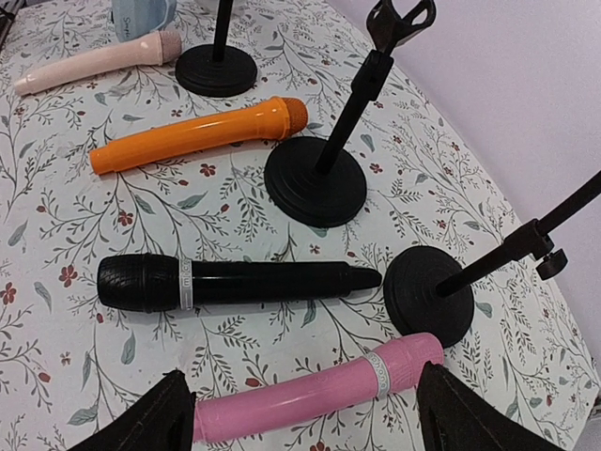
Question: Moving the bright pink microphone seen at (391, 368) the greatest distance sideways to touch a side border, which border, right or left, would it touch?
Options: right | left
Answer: left

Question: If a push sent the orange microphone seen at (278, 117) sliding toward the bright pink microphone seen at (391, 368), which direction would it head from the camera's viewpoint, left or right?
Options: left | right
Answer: right

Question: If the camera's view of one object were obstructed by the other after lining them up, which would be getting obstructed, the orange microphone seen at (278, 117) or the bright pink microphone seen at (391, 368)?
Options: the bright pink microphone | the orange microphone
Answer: the orange microphone

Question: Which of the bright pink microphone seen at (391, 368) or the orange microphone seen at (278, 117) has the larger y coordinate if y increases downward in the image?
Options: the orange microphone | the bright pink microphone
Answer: the bright pink microphone

